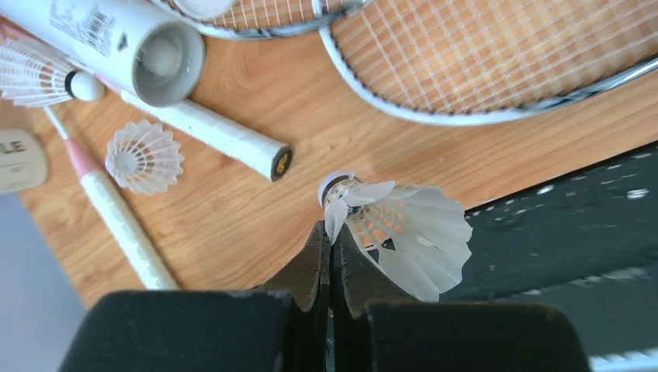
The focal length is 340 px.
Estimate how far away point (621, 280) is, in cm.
19.9
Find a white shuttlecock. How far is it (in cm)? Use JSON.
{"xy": [143, 159], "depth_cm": 30.2}
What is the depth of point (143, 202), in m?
0.35
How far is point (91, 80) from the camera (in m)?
0.31
